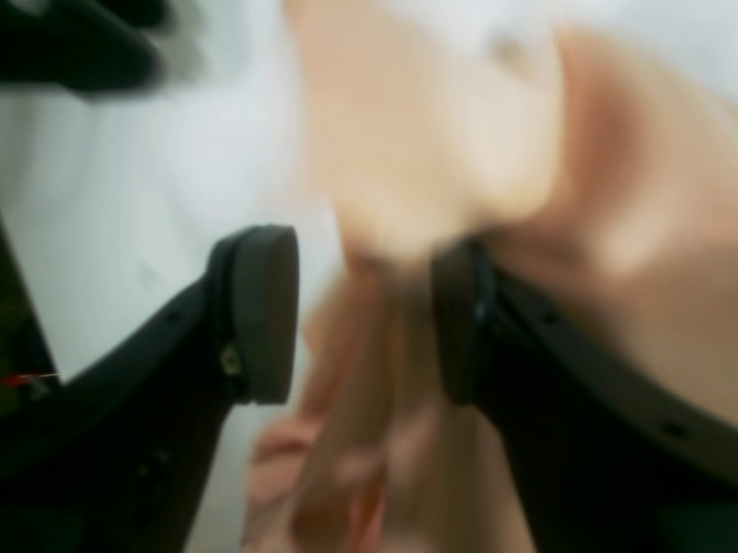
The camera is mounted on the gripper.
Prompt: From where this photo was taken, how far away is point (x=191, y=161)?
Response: 0.247 m

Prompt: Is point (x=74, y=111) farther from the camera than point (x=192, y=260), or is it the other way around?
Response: point (x=74, y=111)

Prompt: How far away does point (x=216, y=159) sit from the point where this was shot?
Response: 0.239 m

